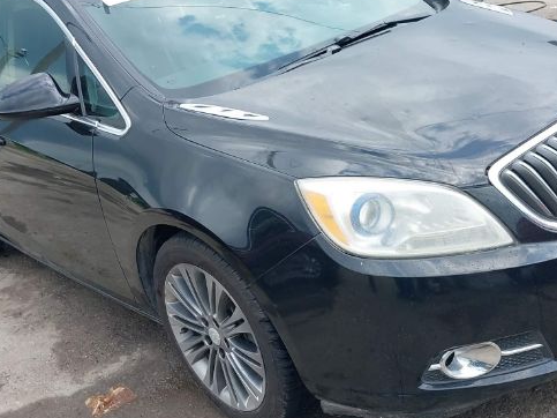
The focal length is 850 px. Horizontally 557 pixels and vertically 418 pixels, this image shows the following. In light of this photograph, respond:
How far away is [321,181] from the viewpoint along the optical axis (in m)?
2.55

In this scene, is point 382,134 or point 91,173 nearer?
point 382,134

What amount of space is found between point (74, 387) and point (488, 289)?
2114mm

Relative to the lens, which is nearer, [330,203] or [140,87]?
[330,203]

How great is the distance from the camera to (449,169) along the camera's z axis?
2481 millimetres

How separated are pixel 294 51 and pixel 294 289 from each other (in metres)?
1.22

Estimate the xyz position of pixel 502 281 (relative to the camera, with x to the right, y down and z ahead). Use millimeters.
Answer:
(638, 206, 2400)

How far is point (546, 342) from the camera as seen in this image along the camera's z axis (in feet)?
8.23

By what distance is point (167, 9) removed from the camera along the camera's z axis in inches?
141

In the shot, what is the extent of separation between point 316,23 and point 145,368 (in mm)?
1675

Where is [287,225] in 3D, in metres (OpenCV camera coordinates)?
(0.03, 0.05, 2.56)

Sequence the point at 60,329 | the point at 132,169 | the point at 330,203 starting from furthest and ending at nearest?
the point at 60,329
the point at 132,169
the point at 330,203

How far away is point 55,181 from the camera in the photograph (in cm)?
363

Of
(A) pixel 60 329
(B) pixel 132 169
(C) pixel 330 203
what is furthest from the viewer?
(A) pixel 60 329

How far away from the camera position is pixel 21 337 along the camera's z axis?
4401 millimetres

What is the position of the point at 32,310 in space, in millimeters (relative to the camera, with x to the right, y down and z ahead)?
(-1317, 541, 4689)

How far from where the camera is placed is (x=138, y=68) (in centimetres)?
330

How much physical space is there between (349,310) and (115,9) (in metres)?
1.79

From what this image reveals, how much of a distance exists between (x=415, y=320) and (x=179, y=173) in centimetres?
97

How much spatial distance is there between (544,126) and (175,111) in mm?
1278

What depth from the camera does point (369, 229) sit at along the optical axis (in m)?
2.47

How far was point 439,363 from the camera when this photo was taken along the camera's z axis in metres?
2.51

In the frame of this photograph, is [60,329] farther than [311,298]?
Yes
